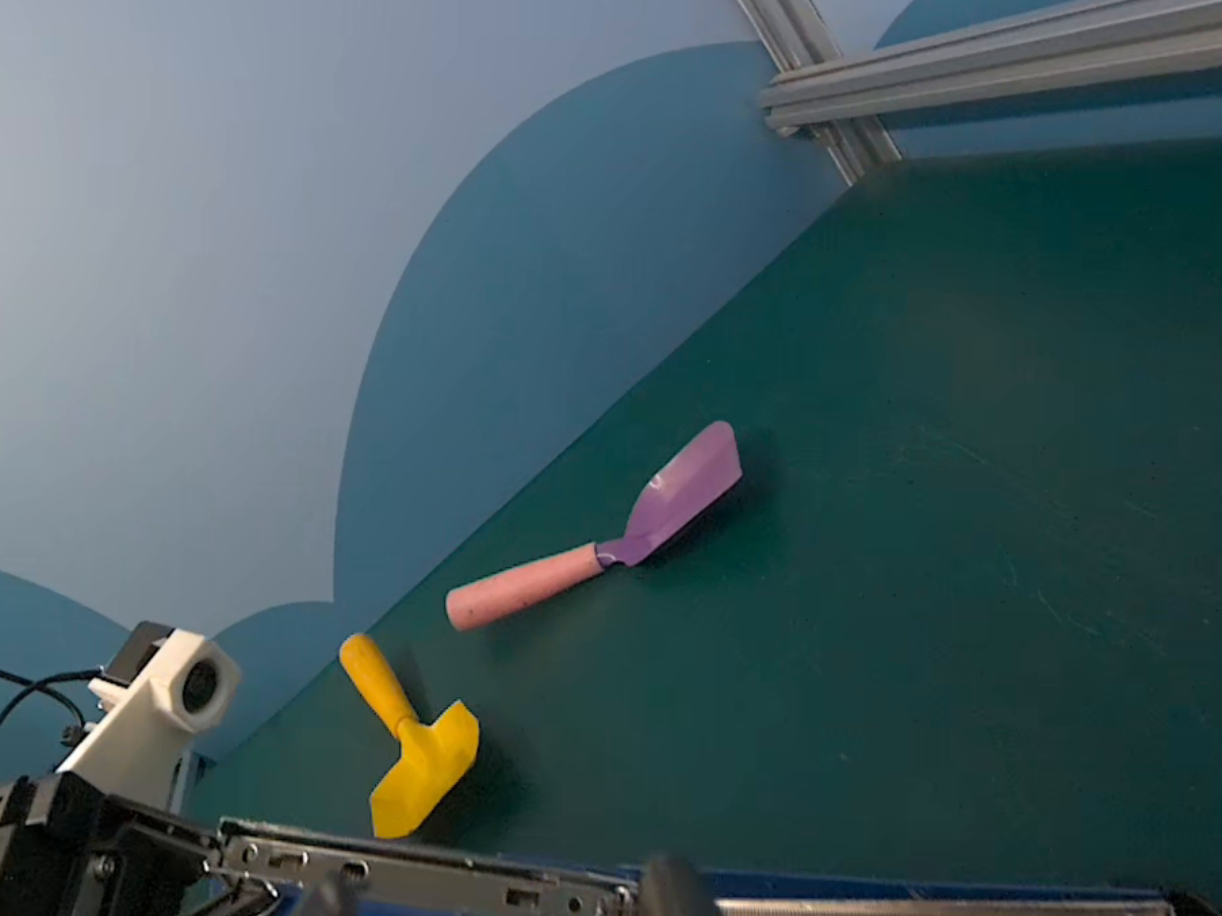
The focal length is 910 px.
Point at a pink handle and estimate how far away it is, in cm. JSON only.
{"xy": [541, 578], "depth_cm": 53.7}
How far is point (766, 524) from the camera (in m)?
0.466
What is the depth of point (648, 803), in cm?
37.3
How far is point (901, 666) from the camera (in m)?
0.341
